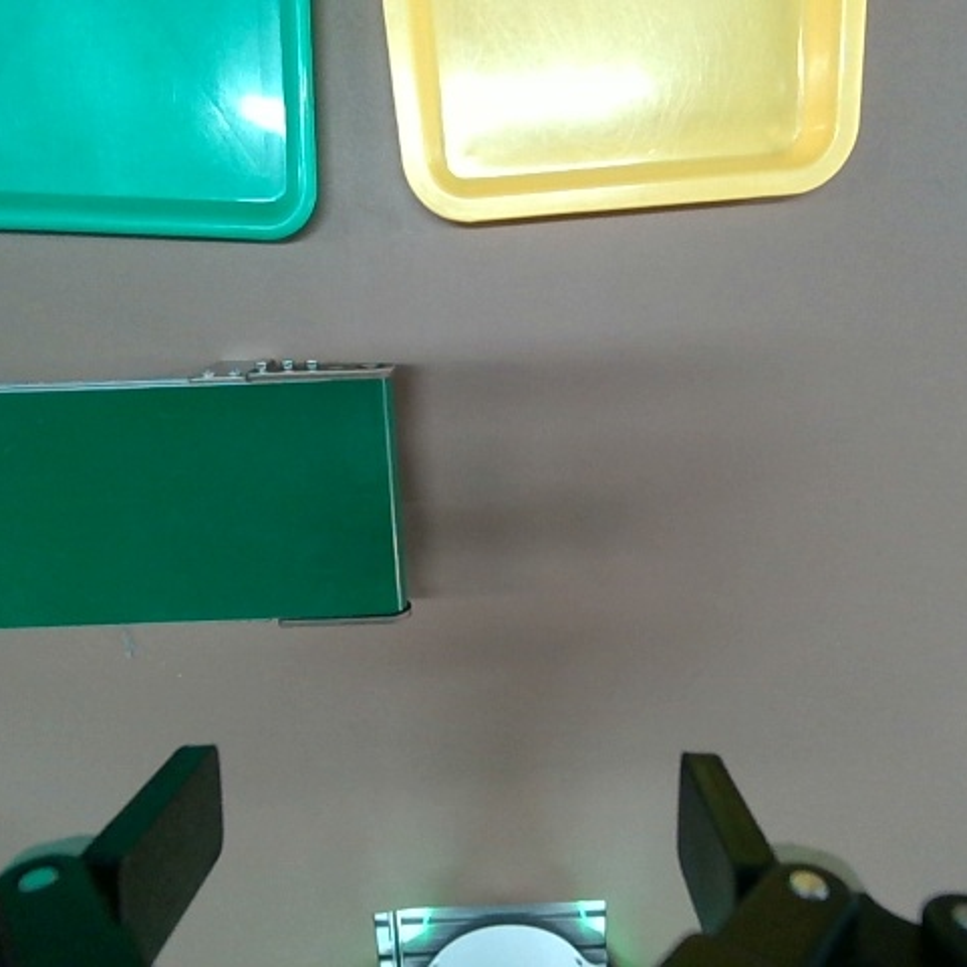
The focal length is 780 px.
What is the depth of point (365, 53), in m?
0.449
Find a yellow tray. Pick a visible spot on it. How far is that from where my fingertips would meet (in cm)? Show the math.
Where the fingertips would meet: pixel (457, 770), depth ≈ 16.4 cm
Yellow tray: pixel (536, 105), depth ≈ 46.1 cm
Ahead = object depth - fingertip depth = 46.1 - 16.4 = 29.7 cm
Right of the fingertips ≈ 2.8 cm
Down from the fingertips ≈ -28.6 cm
Straight-line distance = sqrt(ahead^2 + right^2 + down^2) = sqrt(29.7^2 + 2.8^2 + (-28.6)^2) = 41.3 cm
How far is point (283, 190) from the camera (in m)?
0.468
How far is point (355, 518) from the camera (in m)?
0.471
